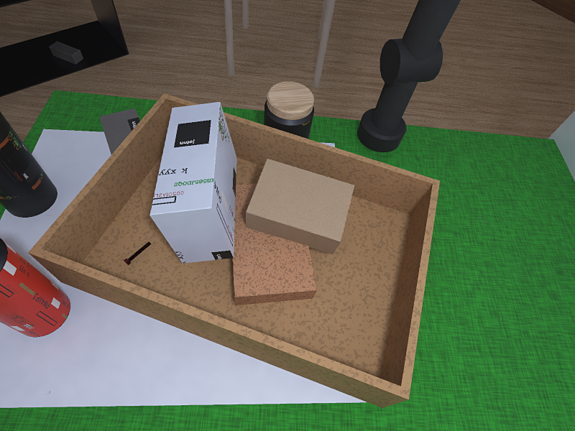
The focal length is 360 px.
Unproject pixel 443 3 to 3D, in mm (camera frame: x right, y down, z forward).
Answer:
(167, -227, 389)

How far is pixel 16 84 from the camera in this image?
4.771 feet

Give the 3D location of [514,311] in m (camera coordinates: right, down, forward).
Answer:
(0.281, 0.119, 0.452)

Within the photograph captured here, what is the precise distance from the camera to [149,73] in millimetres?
1571

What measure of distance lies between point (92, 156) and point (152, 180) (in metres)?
0.099

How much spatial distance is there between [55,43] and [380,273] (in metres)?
1.746

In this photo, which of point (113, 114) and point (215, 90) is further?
point (215, 90)

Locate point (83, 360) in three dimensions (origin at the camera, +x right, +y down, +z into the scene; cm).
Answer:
(-21.1, 14.9, 37.6)

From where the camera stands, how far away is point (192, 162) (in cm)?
37.2

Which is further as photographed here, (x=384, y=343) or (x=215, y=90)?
(x=215, y=90)

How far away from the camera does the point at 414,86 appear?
492 mm

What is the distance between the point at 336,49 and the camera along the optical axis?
1.792 m

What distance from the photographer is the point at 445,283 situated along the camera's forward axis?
0.464 m

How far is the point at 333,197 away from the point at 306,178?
1.57 inches

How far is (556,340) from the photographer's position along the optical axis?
0.436m

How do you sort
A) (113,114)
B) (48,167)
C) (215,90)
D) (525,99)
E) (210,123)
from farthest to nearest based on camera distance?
(525,99)
(215,90)
(113,114)
(48,167)
(210,123)

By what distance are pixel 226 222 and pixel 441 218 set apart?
311 mm

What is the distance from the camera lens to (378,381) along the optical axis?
320mm

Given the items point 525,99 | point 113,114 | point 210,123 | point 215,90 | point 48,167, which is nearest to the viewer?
point 210,123

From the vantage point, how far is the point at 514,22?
6.881 feet

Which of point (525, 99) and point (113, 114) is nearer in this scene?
point (113, 114)

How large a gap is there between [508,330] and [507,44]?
2077 mm

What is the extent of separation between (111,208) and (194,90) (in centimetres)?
121.7
